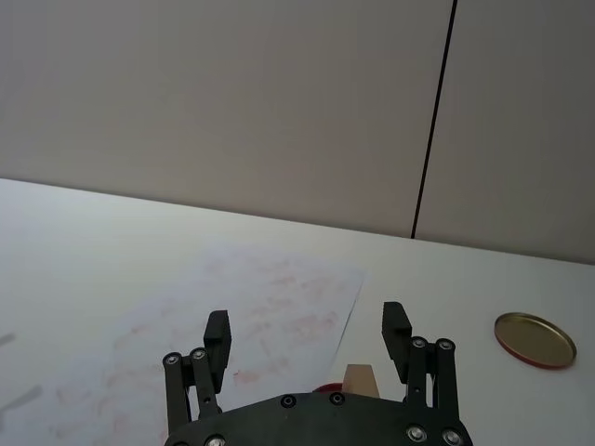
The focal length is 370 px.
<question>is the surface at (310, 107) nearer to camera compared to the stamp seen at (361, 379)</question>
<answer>no</answer>
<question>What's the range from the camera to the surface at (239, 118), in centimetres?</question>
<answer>Looks like 49.4 centimetres.</answer>
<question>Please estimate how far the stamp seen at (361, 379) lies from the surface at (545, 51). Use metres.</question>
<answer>They're about 0.370 metres apart.</answer>
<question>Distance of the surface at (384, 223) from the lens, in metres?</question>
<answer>About 0.507 metres.</answer>
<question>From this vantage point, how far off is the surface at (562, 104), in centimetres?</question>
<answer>The camera is 38.5 centimetres from the surface at (562, 104).</answer>
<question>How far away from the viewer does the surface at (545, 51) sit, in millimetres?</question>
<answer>About 369 millimetres from the camera.</answer>
